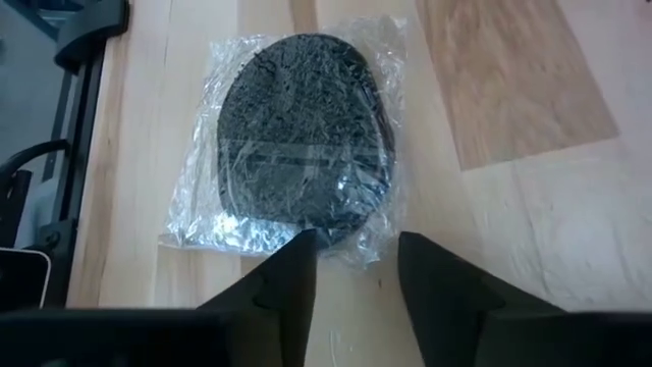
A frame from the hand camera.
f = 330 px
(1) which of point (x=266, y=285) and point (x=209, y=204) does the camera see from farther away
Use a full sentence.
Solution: From the camera's viewpoint, the farther of point (x=266, y=285) and point (x=209, y=204) is point (x=209, y=204).
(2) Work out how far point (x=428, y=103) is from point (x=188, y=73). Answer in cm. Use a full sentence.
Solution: The vector from point (x=428, y=103) to point (x=188, y=73) has a length of 12.4 cm.
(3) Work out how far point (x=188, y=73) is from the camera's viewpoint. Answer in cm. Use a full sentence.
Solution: Along the camera's viewing axis, point (x=188, y=73) is 17.3 cm out.
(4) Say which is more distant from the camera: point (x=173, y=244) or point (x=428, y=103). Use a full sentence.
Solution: Comparing point (x=173, y=244) with point (x=428, y=103), the object at greater depth is point (x=173, y=244).
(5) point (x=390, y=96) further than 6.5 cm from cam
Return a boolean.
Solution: True
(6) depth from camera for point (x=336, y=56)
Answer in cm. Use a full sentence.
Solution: Measured from the camera, point (x=336, y=56) is 13.1 cm away.
